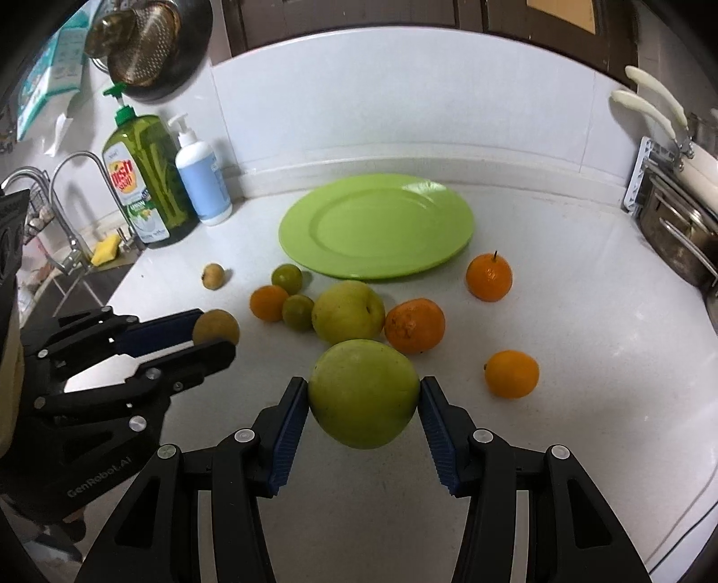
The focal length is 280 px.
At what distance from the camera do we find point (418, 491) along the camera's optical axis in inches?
5.41

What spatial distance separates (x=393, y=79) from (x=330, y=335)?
349 mm

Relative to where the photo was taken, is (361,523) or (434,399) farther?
(361,523)

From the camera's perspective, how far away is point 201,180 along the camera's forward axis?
12.42 inches

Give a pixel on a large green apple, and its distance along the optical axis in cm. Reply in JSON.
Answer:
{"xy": [363, 398], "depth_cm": 9.9}

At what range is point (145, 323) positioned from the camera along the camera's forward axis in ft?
0.386

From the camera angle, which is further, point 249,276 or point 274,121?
point 274,121

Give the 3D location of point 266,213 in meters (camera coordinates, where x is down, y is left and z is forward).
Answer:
(-0.141, 0.143, 0.375)

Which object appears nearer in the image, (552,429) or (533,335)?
(552,429)

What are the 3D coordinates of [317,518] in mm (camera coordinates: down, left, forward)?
(126, 27, 130)

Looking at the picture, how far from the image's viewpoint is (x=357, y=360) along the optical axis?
4.20 inches

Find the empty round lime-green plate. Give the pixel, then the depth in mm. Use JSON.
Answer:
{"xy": [375, 224], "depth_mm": 311}

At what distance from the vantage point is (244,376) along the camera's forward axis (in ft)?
0.660

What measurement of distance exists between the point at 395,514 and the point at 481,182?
17.10 inches

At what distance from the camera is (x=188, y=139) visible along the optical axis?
0.276 metres

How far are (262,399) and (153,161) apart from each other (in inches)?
14.36

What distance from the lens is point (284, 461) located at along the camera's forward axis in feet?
0.252

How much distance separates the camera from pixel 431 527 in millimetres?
121

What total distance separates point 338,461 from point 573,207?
18.77 inches
